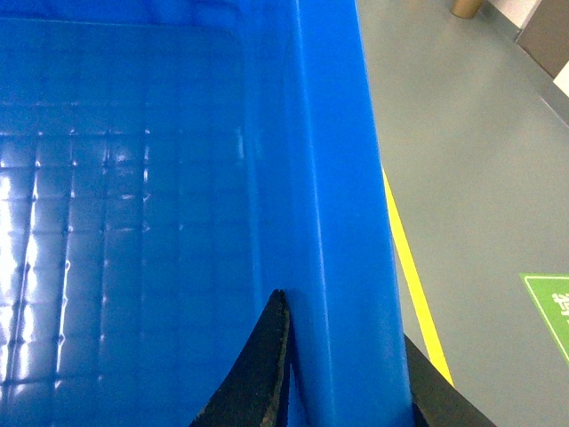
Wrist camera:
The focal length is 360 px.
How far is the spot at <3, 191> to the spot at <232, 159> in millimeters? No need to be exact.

135

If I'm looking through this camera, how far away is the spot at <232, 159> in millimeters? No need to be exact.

229

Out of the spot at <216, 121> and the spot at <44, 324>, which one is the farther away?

spot at <216, 121>

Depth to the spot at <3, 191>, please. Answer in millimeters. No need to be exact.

207

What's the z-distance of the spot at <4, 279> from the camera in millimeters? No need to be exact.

196

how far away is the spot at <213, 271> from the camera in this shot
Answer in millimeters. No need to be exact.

211

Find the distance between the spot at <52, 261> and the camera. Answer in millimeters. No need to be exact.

203

